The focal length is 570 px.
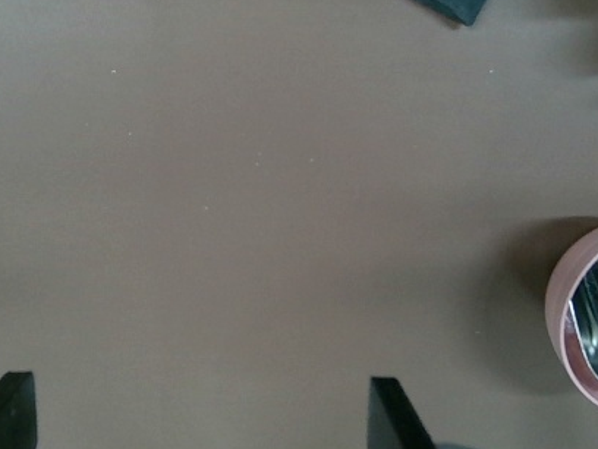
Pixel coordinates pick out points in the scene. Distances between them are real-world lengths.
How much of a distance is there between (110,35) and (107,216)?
0.598 ft

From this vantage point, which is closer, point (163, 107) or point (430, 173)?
point (163, 107)

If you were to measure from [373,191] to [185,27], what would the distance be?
0.819 feet

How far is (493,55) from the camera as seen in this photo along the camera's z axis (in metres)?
0.565

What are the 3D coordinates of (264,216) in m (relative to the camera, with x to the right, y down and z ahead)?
(-0.037, -0.009, 0.589)

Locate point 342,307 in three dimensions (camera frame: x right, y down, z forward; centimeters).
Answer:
(4.5, 8.7, 62.2)

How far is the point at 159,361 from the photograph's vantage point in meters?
0.621

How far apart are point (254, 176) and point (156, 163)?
3.97 inches

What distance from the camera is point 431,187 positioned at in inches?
23.45

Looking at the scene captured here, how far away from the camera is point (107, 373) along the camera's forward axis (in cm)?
62.0

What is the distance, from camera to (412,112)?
574 mm

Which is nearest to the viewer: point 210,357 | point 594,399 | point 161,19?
point 161,19

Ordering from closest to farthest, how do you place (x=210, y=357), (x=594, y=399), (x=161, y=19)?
(x=161, y=19) → (x=594, y=399) → (x=210, y=357)

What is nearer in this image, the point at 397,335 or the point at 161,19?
the point at 161,19

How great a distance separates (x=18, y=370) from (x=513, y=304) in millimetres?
544

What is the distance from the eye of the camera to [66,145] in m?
0.552

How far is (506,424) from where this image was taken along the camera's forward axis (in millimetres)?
675

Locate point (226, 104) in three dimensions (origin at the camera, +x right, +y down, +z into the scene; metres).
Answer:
(-0.073, -0.119, 0.555)

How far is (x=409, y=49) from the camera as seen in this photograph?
21.92 inches

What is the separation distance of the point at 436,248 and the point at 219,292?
9.17 inches

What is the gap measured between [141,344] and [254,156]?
0.786 feet

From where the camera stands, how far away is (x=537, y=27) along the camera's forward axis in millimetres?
562

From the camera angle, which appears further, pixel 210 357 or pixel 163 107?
pixel 210 357
